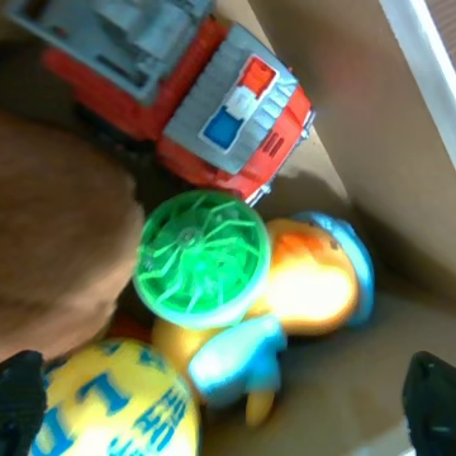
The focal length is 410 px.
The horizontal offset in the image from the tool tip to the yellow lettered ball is three centimetres to the left.
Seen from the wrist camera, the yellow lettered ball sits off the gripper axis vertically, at three centimetres down.
